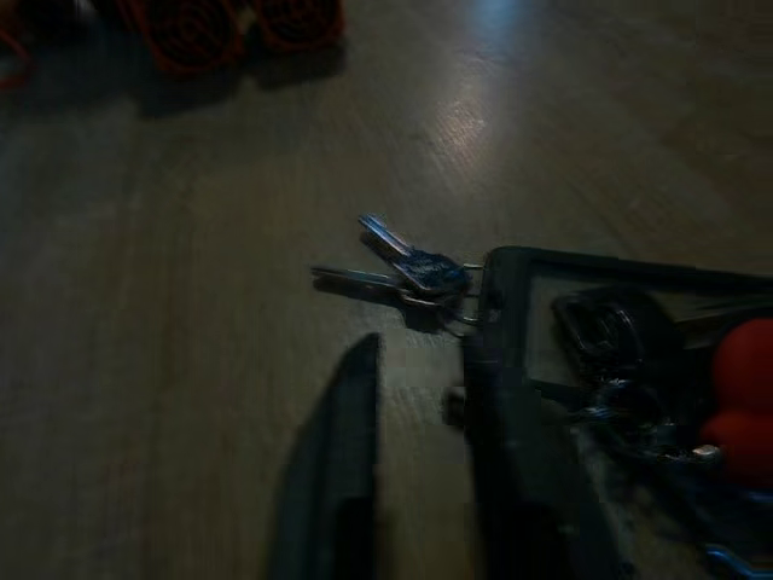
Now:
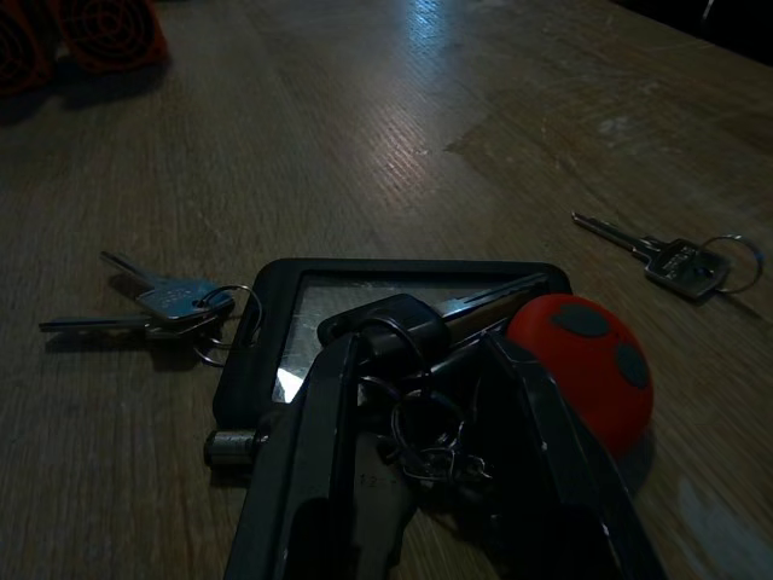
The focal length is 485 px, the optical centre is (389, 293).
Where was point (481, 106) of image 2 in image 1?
[678, 104]
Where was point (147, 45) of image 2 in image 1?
[330, 26]
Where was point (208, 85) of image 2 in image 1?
[391, 68]
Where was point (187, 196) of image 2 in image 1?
[411, 180]
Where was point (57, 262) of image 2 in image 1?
[309, 237]
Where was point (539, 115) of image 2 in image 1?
[743, 116]
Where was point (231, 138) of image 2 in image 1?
[433, 124]
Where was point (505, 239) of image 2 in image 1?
[745, 245]
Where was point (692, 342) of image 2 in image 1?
out of view
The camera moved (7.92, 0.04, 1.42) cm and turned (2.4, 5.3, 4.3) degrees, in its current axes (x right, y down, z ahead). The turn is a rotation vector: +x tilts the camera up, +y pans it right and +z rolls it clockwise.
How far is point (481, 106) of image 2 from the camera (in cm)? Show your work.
Match in image 1: (678, 104)
Lens distortion: small
Corrected for the turn = (678, 104) rotated by (-2.4, -5.3, -4.3) degrees = (603, 117)
Shift in x = 603 - 481 = 122 px
Pixels from centre = 603 - 389 = 214 px
Depth = (focal length * move right - pixels from centre * move ahead) / shift = (485 * 7.92 - 214 * 1.42) / 122 = (3841.2 - 303.88) / 122 = 3537.32 / 122 = 29.0 cm
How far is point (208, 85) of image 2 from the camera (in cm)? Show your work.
Match in image 1: (391, 68)
Lens distortion: small
Corrected for the turn = (391, 68) rotated by (-2.4, -5.3, -4.3) degrees = (330, 93)
Shift in x = 330 - 208 = 122 px
Pixels from centre = 330 - 389 = -59 px
Depth = (focal length * move right - pixels from centre * move ahead) / shift = (485 * 7.92 - (-59) * 1.42) / 122 = (3841.2 - (-83.78)) / 122 = 3924.98 / 122 = 32.2 cm
